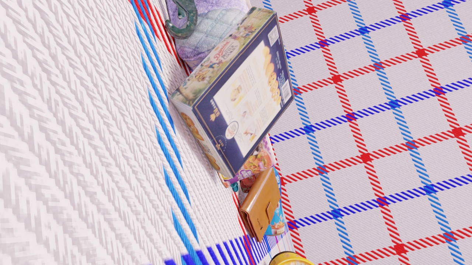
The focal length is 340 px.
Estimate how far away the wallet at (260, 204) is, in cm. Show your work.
Edge pixels: (274, 170), (246, 228)
Actual size ≈ 13.5 cm
Size in the image = √((274 - 246)² + (228 - 170)²) = 64 px
Depth = focal length × actual size / size in the image = 340 × 13.5 / 64 = 71.7 cm
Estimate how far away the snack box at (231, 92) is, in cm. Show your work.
Edge pixels: (279, 24), (187, 126)
Actual size ≈ 19.9 cm
Size in the image = √((279 - 187)² + (126 - 24)²) = 137 px
Depth = focal length × actual size / size in the image = 340 × 19.9 / 137 = 49.4 cm
